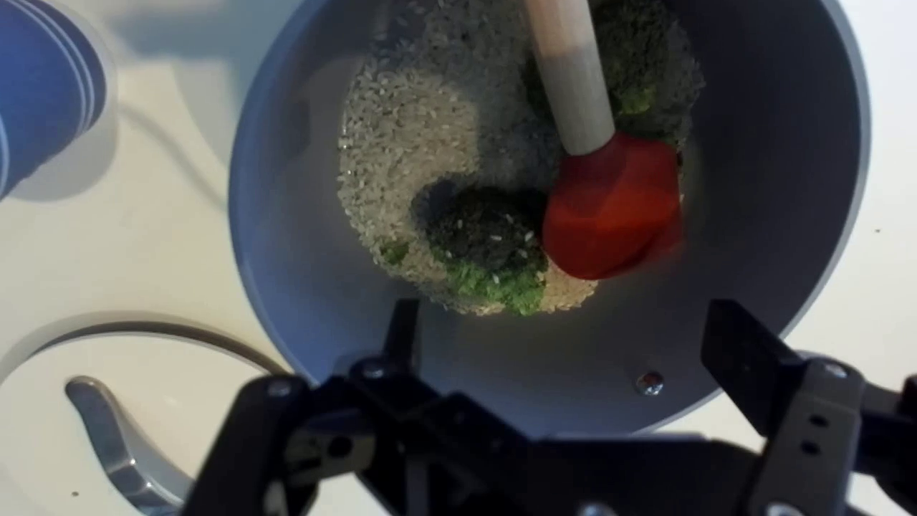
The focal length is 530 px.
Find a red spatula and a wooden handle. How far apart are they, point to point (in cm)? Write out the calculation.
Red spatula: pixel (612, 217), depth ≈ 21.2 cm
Wooden handle: pixel (562, 27), depth ≈ 16.2 cm
Difference across the image ≈ 6.2 cm
Depth difference = 21.2 - 16.2 = 5.0 cm
Distance = sqrt(difference across the image^2 + depth difference^2) = sqrt(6.2^2 + 5.0^2) = 8.0 cm
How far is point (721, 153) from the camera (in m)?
0.245
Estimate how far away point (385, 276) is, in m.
0.268
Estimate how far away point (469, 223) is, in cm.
24.1
